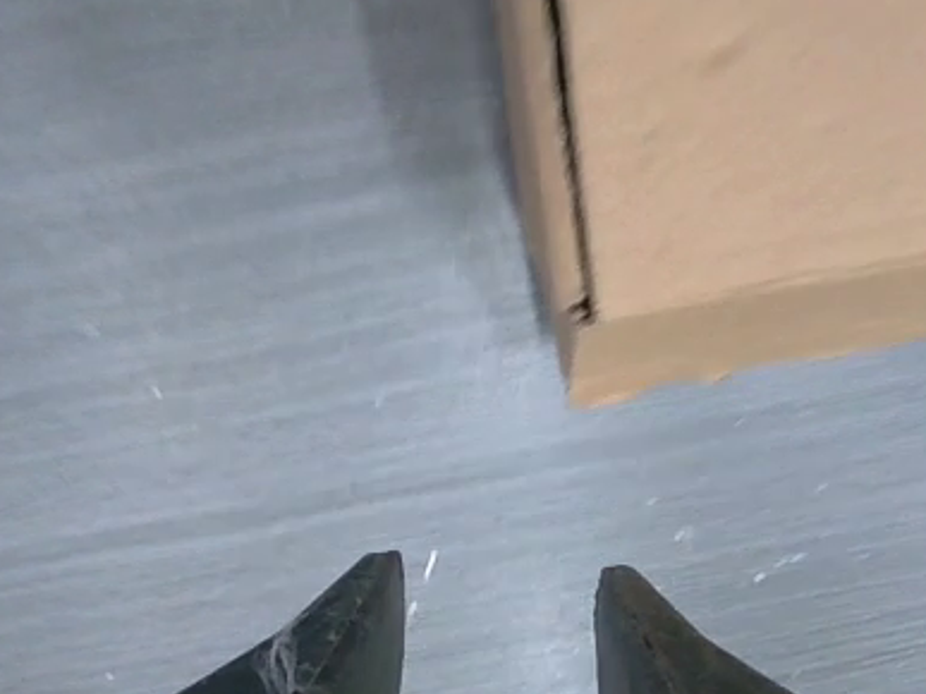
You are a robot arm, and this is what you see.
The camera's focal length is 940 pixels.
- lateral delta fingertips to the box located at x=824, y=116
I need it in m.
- Right by 0.059 metres
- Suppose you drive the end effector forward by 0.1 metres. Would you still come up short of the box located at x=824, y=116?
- No
